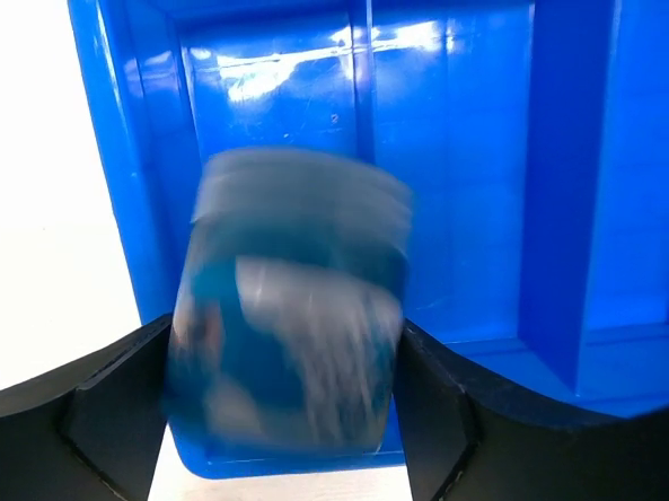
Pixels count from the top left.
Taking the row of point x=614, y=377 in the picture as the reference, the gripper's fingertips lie above it.
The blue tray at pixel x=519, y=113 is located 16cm from the end effector's fingertips.
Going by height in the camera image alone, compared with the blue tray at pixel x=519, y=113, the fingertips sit lower.
